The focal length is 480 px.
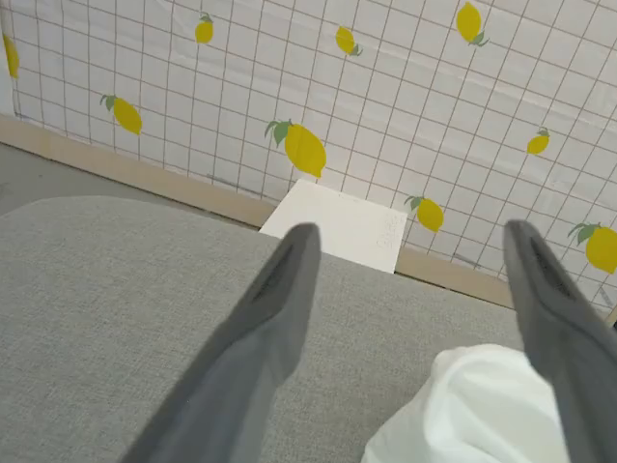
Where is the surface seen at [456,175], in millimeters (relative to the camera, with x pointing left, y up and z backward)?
(-262, 100, -803)

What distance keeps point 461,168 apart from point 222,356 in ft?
2.57

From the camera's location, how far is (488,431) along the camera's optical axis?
8.16 inches

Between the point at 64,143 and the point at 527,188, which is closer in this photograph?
the point at 527,188

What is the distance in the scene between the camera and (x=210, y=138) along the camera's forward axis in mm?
906

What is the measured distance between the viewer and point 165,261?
1.126ft

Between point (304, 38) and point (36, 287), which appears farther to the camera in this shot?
point (304, 38)

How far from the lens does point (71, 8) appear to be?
0.84 meters

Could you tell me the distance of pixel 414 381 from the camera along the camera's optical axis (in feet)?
0.92

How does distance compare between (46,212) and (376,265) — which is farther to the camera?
(376,265)

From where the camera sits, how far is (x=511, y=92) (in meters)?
0.70

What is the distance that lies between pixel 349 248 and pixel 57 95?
62.6 centimetres

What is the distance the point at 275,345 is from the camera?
0.08 m

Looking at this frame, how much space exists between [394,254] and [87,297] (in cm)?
53.5

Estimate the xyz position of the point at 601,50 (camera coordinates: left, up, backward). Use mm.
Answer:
(-443, 277, -633)

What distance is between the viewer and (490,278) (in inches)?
35.13

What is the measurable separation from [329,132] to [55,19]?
1.662ft
